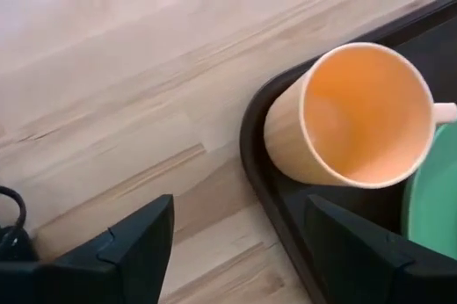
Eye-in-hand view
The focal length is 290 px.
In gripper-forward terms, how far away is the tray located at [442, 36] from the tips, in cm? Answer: 20.8
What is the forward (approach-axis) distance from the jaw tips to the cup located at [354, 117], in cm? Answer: 13.3
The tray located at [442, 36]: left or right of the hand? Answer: right
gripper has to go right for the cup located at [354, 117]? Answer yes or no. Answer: Yes.
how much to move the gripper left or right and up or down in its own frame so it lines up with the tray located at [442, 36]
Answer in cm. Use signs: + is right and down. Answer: (21.1, -7.6)
